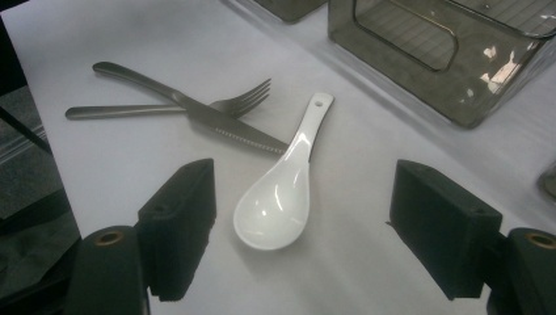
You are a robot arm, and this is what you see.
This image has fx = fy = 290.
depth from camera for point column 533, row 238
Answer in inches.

2.4 inches

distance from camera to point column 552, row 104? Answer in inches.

8.0 inches

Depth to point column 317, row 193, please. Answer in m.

0.189 metres

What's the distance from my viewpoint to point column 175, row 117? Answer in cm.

23.8 centimetres

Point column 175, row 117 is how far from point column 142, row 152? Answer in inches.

1.5 inches

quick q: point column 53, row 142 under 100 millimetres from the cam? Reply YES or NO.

NO

